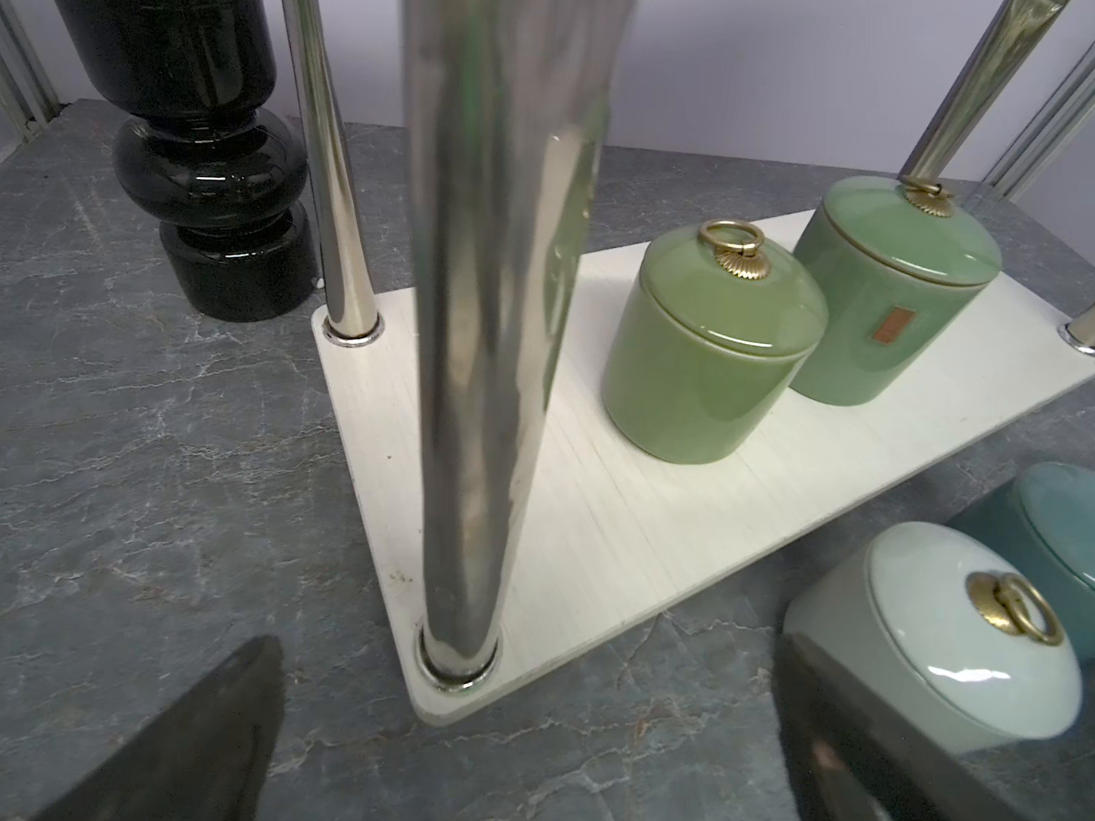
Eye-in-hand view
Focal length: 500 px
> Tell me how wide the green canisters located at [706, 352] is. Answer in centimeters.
Probably around 7 centimeters.
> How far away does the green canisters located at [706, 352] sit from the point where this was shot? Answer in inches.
It's about 7 inches away.
